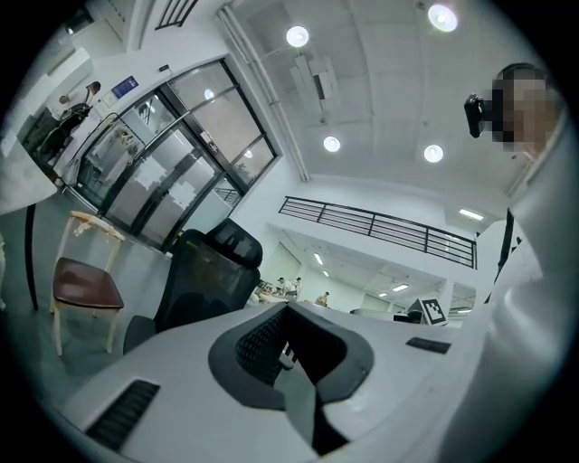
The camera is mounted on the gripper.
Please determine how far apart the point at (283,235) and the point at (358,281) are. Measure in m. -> My estimate is 4.34 m.
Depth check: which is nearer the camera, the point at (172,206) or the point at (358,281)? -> The point at (172,206) is closer.
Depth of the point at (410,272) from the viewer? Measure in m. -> Its depth is about 2.72 m.
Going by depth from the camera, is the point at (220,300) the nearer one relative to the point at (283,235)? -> yes
